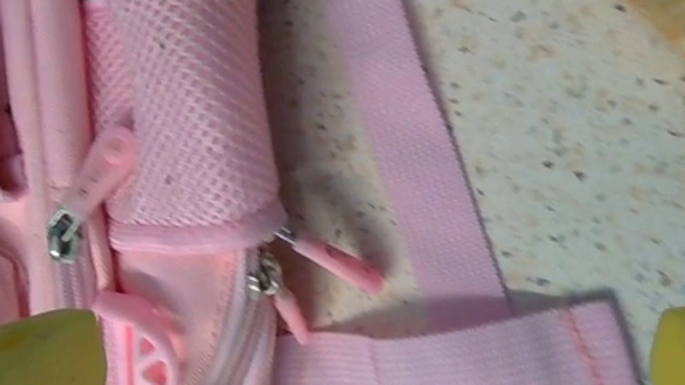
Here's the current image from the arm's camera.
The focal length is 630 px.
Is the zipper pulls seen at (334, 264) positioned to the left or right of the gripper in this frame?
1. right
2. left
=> 2
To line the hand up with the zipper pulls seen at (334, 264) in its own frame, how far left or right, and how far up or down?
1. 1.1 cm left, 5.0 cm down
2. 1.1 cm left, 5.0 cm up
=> 1
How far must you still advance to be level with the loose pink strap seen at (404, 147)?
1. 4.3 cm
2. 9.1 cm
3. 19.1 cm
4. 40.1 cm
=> 2
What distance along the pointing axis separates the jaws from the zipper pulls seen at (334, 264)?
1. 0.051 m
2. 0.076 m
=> 2
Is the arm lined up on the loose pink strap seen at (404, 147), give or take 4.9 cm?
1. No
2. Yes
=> 2
